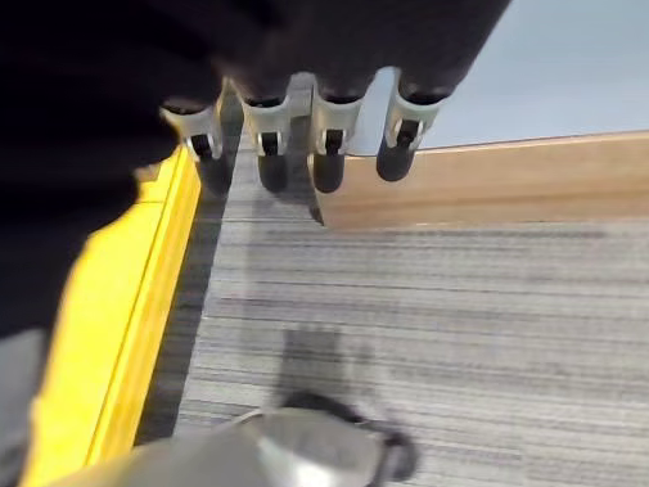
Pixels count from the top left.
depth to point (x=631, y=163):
51.9 centimeters
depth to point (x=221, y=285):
63.5 centimeters
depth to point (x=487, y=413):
54.7 centimeters
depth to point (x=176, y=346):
61.0 centimeters
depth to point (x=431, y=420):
54.8 centimeters
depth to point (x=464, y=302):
60.3 centimeters
